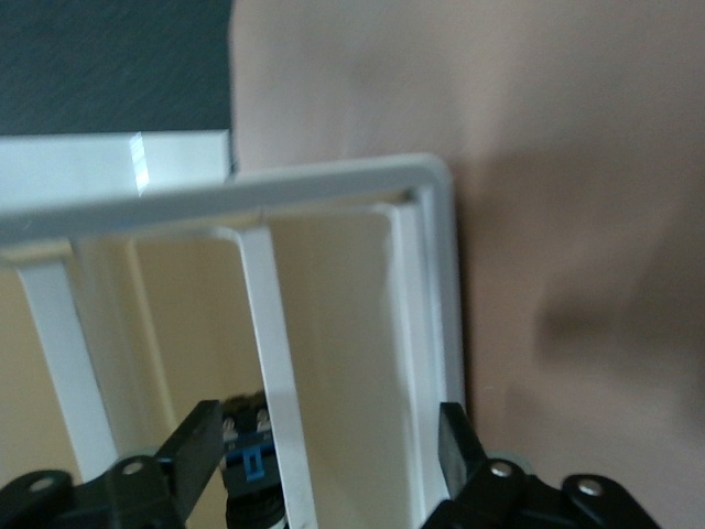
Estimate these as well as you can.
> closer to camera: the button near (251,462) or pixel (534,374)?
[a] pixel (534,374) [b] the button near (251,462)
a
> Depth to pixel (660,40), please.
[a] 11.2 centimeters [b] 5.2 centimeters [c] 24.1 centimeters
a
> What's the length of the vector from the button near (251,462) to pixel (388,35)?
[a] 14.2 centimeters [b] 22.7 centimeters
b
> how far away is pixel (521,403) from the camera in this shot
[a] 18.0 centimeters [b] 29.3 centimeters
a
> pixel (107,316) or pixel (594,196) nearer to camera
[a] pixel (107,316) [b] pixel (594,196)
b
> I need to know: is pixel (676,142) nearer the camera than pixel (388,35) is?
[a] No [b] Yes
b
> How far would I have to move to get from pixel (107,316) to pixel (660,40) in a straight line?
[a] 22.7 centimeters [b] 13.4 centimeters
a
